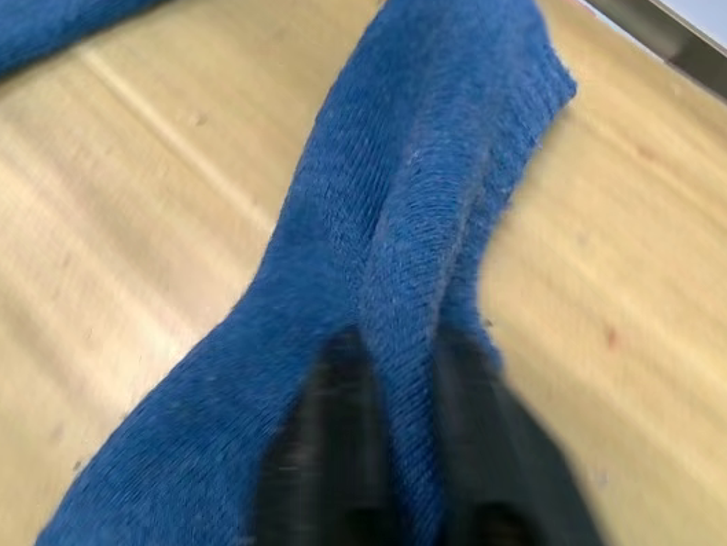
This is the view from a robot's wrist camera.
distance from camera to the point at (206, 142) ... 5.8 inches.
distance from camera to the point at (195, 405) ... 3.7 inches.
distance from camera to the point at (105, 477) ... 3.5 inches.
distance from camera to the point at (538, 260) ... 5.3 inches.
distance from camera to the point at (707, 520) ... 4.6 inches.
